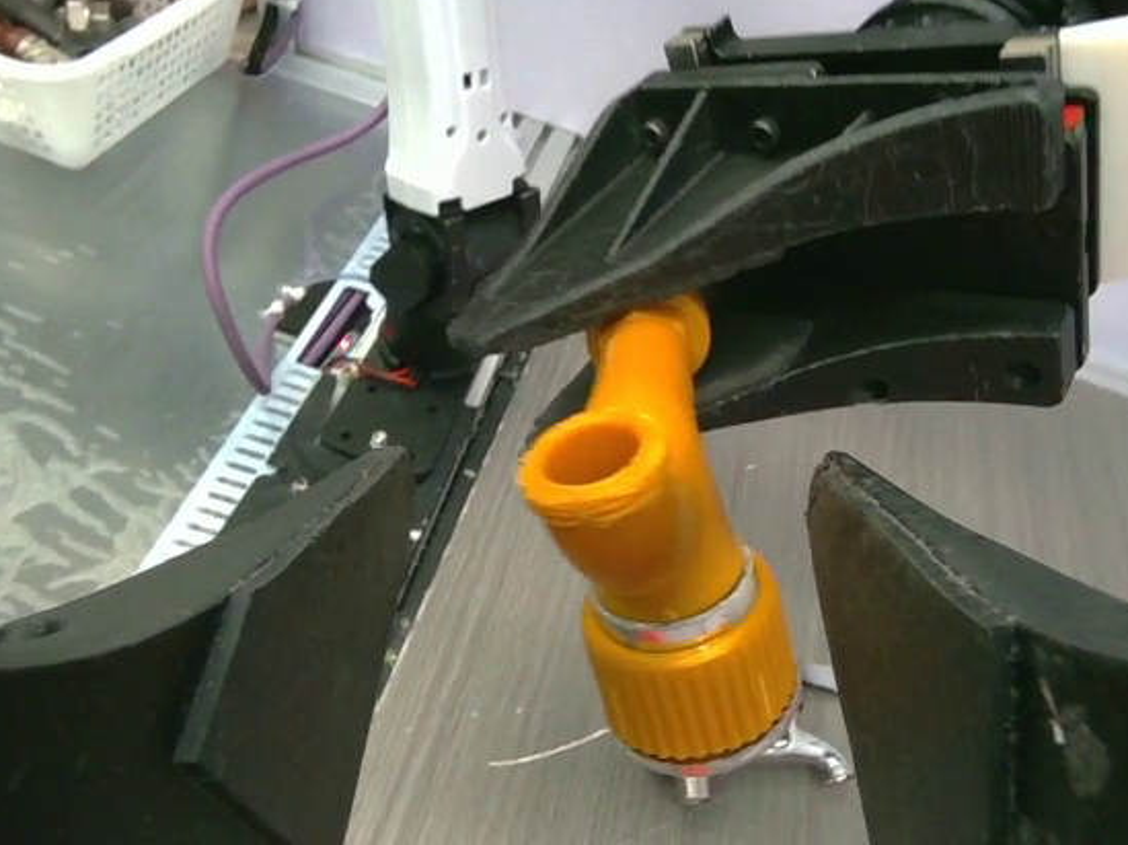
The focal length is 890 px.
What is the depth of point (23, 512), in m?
0.461
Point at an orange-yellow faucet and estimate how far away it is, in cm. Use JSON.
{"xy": [689, 650], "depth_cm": 13.6}
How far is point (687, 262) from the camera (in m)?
0.178
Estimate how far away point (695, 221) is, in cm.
18.4
